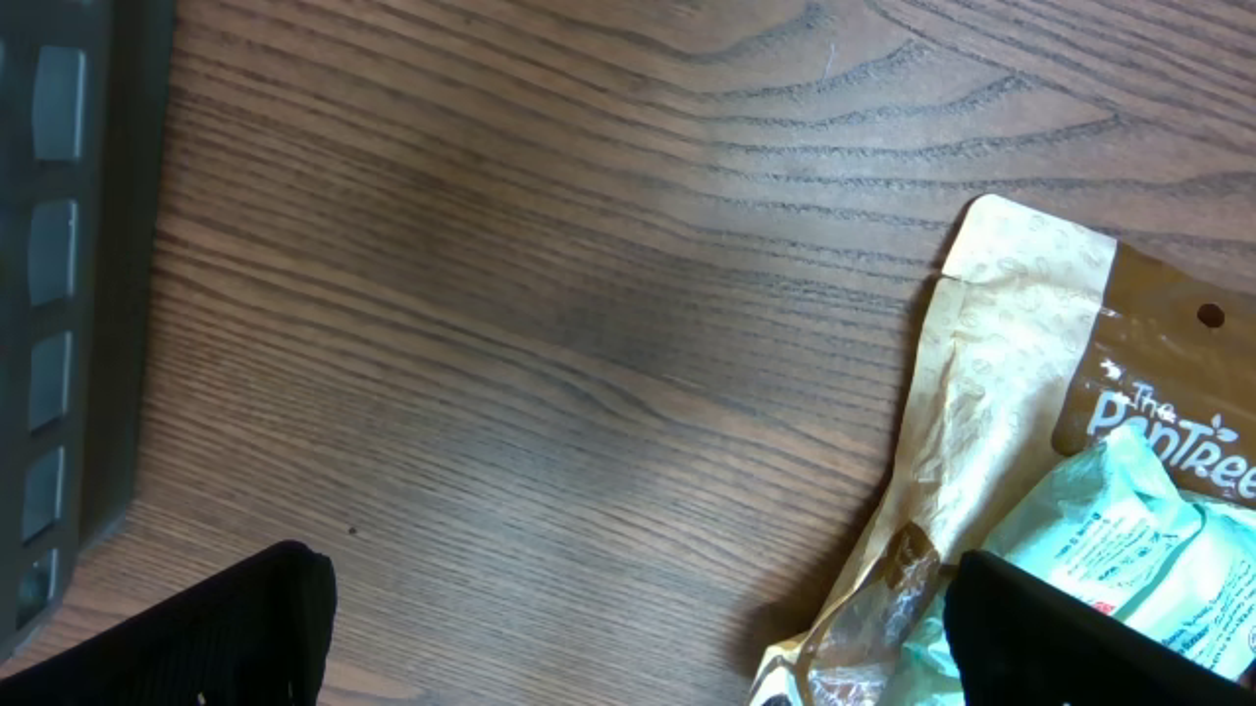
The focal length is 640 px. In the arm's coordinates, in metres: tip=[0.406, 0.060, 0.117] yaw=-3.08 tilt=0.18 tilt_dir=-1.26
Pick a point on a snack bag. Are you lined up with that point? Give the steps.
Snack bag: at (1080, 342)
Going straight down, the gripper lands at: (644, 354)
Gap right in the picture ≈ 0.131 m
Gap up in the picture ≈ 0.011 m
Picture right, in the arm's axes = (cos(yaw), sin(yaw)) = (cos(-3.08), sin(-3.08)) = (-0.998, -0.062)
Picture up, in the arm's axes = (-sin(yaw), cos(yaw)) = (0.062, -0.998)
Move = gap right × picture right + gap up × picture up = 0.131 × (-0.998, -0.062) + 0.011 × (0.062, -0.998) = (-0.130, -0.019) m
New position = tip + move = (0.406, 0.060) + (-0.130, -0.019) = (0.276, 0.041) m
Distance to move = √((-0.130)² + (-0.019)²) = 0.131 m
Lined up (within 0.02 m)? 0.131 ≥ 0.02, so no
